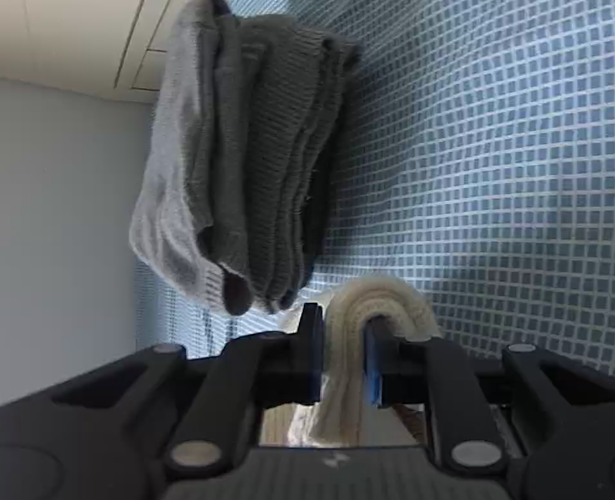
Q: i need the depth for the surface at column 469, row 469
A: 5.7 cm
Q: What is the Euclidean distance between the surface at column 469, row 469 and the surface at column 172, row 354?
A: 5.8 cm
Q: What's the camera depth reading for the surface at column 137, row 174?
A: 118.3 cm
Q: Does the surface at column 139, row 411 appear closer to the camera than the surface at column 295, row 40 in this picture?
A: yes
